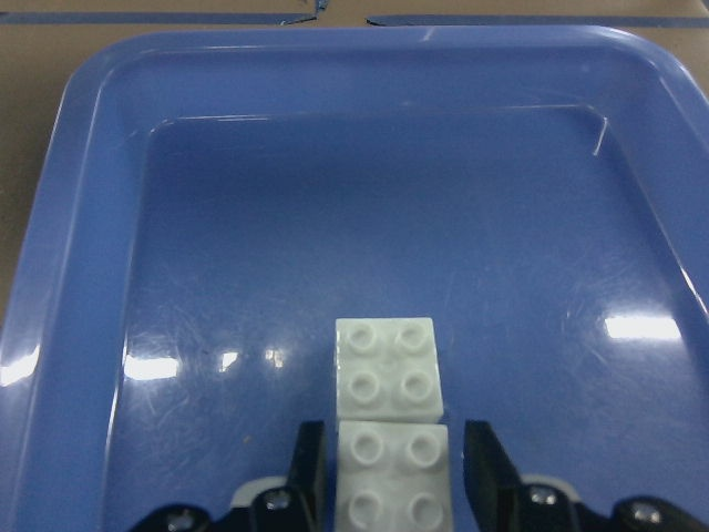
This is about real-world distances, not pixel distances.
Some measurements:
How far do you reckon the spot at pixel (x=188, y=377) is from the spot at pixel (x=393, y=93)? -> Approximately 154 millimetres.
I'd like the distance from the camera to the spot at pixel (x=586, y=459). -> Approximately 166 millimetres.
What's the z-distance of the spot at pixel (x=393, y=93) from the camera? -> Approximately 240 millimetres.
Is it the case that the spot at pixel (x=137, y=155) lies farther from the camera than the spot at pixel (x=81, y=141)? Reply YES or NO. -> YES.
Is the spot at pixel (x=178, y=109) in front of the spot at pixel (x=561, y=350), as seen from the camera? Reply YES or NO. -> NO.
What distance is there between the spot at pixel (x=178, y=109) and the spot at pixel (x=81, y=141)? -> Approximately 54 millimetres.
